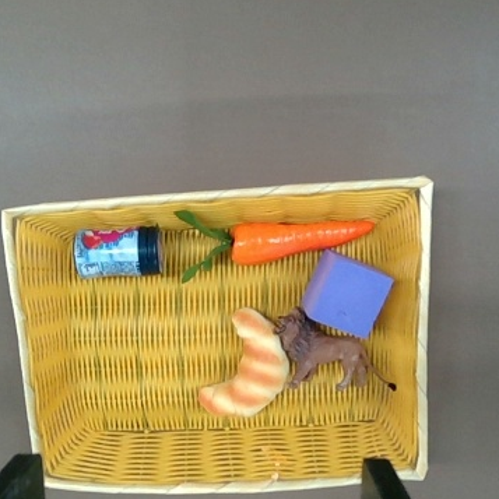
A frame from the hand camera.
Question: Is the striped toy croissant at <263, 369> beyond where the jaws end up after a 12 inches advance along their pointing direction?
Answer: yes

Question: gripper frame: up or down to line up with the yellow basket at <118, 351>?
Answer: To aim directly at the yellow basket at <118, 351>, the end effector must shift, in its own frame, down.

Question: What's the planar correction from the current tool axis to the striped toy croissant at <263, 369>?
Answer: Move the gripper 1.3 inches right and 3.2 inches down.

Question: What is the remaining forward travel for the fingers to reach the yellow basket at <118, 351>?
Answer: 16.0 inches ahead.

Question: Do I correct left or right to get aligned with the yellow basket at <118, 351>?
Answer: Easy: left.

